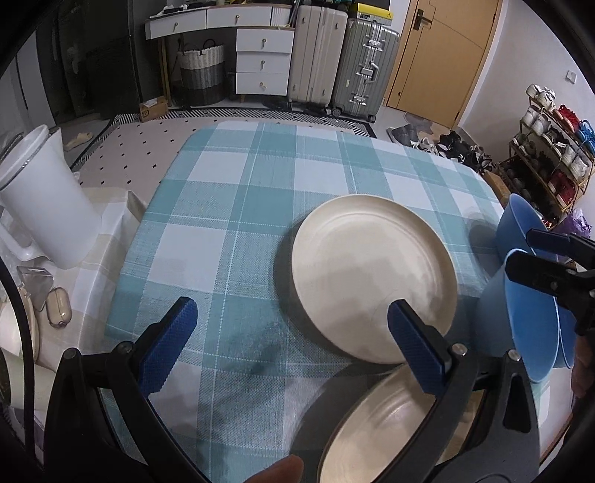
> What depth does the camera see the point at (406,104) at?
Roughly 81 in.
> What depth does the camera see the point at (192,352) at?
Roughly 8 in.
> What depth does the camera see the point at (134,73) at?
Roughly 51 in.
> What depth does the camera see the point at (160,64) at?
Roughly 58 in.
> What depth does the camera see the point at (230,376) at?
Roughly 7 in.
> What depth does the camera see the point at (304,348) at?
Roughly 8 in.
